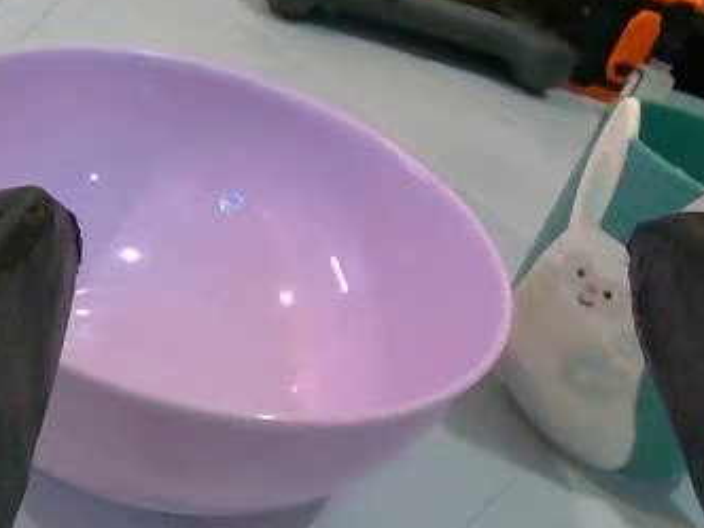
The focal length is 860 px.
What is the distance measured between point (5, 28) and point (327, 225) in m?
0.22

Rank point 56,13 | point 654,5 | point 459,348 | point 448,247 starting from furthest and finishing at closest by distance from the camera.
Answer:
point 654,5 > point 56,13 > point 448,247 > point 459,348

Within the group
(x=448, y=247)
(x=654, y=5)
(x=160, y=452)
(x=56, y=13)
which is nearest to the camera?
(x=160, y=452)

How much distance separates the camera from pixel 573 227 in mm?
253

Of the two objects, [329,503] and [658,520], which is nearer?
[329,503]

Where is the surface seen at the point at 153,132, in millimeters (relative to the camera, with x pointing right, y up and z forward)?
(-59, 39, 248)

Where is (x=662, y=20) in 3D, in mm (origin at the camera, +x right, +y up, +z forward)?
(205, 163, 579)

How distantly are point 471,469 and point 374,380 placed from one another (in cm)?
5.2

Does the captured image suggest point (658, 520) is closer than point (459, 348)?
No

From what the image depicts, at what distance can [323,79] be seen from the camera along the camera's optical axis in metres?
0.47

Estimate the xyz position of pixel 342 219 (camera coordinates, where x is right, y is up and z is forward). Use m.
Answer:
(-0.003, 0.014, 0.259)

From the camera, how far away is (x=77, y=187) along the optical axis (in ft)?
0.76

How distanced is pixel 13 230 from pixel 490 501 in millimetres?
193

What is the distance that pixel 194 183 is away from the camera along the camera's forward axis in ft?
0.83

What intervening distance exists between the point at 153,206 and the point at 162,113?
29mm

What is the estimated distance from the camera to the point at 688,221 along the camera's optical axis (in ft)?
0.33

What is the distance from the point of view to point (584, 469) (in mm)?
274

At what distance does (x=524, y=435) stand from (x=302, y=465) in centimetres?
13.1

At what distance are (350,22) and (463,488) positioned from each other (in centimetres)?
38.0

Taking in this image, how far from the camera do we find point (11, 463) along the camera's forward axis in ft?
0.26

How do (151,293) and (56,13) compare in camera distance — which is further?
(56,13)

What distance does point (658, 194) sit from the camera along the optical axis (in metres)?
0.23

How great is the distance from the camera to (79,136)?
230mm
